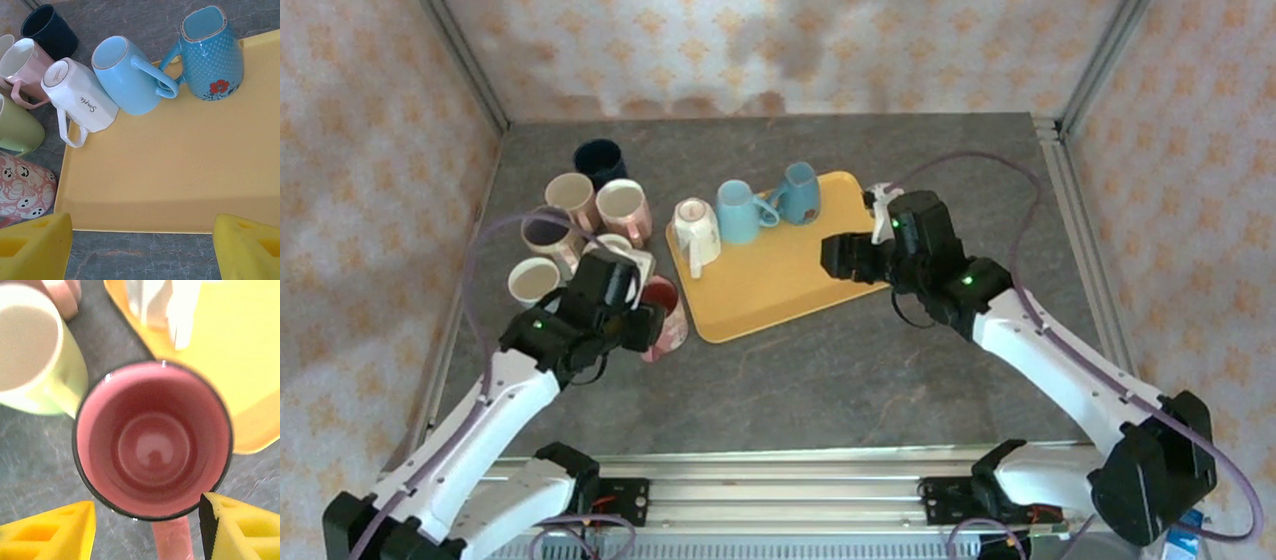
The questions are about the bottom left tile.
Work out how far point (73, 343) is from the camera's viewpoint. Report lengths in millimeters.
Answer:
The depth is 178 millimeters.
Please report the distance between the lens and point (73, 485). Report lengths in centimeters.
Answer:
23.6 centimeters or so.
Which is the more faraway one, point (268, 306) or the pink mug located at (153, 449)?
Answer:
It would be point (268, 306).
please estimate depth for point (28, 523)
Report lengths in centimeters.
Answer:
It's 7.2 centimeters away.
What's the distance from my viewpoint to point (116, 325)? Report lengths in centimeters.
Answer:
About 26.6 centimeters from the camera.
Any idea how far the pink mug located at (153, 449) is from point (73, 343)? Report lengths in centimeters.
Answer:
About 11.5 centimeters, straight-line.
